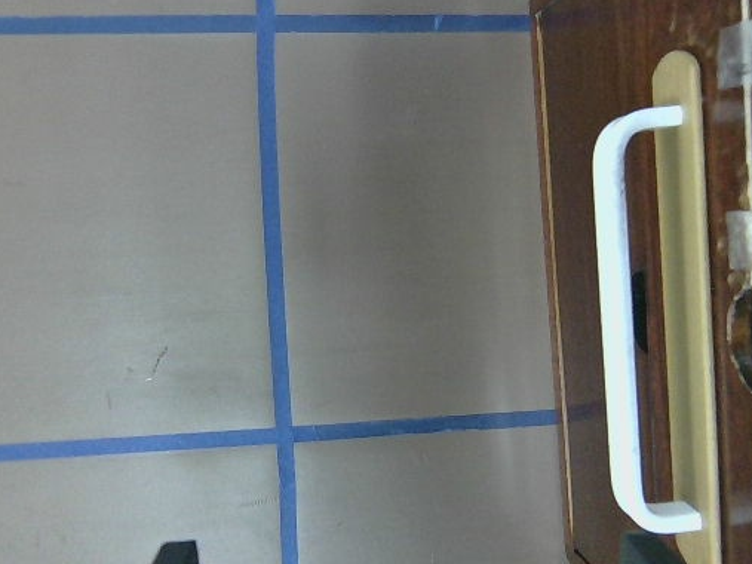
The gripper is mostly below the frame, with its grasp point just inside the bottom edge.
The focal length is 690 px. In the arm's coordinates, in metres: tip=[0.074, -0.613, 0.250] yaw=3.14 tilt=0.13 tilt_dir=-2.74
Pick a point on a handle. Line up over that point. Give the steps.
Handle: pixel (675, 517)
Going straight down, the gripper lands at: (325, 375)
Gap right in the image ≈ 0.128 m
Gap up in the image ≈ -0.038 m
Image right, in the arm's axes = (cos(yaw), sin(yaw)) = (cos(3.14), sin(3.14)) = (-1.000, 0.002)
Image up, in the arm's axes = (-sin(yaw), cos(yaw)) = (-0.002, -1.000)
Move = gap right · image right + gap up · image up = 0.128 · (-1.000, 0.002) + (-0.038) · (-0.002, -1.000) = (-0.128, 0.038) m
Target = tip + move = (0.074, -0.613) + (-0.128, 0.038) = (-0.054, -0.575) m
Distance to move = √((-0.128)² + 0.038²) = 0.134 m
Already lined up (within 0.02 m)? 0.134 ≥ 0.02, so no
